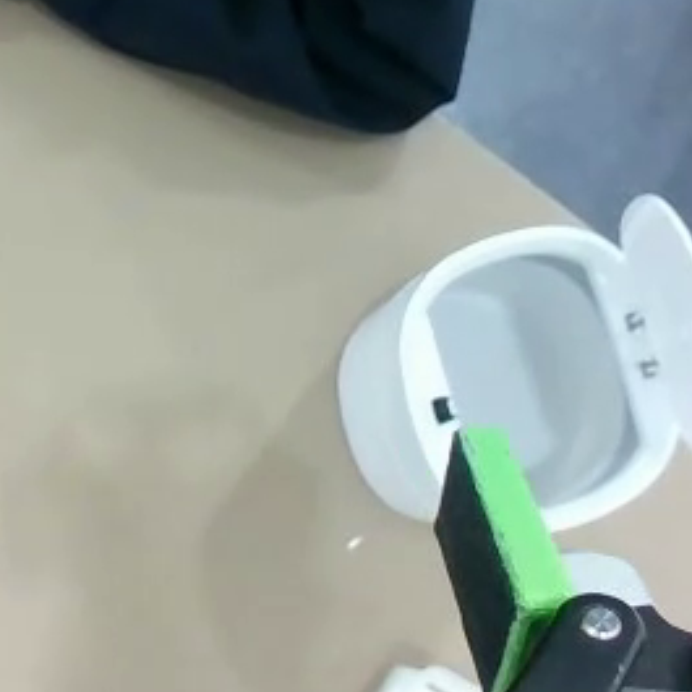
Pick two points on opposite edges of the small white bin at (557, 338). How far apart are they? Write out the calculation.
True size ~ 13.4 cm
Opposite edges: (490, 238), (584, 521)
Apparent size = sqrt((584 - 490)**2 + (521 - 238)**2) = 298 px
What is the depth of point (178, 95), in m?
0.555
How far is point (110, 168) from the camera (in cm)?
54.0
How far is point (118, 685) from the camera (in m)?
0.469
